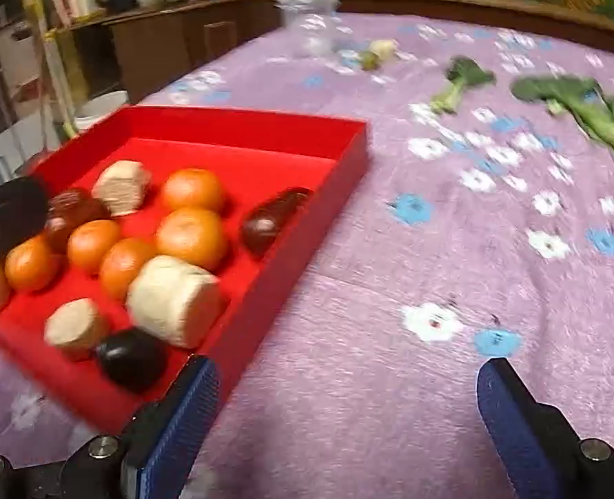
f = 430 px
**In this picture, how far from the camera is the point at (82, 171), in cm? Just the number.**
32.2

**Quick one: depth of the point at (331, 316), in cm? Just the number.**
19.3

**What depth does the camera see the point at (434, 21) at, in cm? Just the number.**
61.6

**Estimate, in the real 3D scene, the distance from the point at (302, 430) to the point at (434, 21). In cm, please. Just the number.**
68.3

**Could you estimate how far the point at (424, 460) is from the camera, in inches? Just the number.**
5.3

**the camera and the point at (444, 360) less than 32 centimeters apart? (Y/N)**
Y

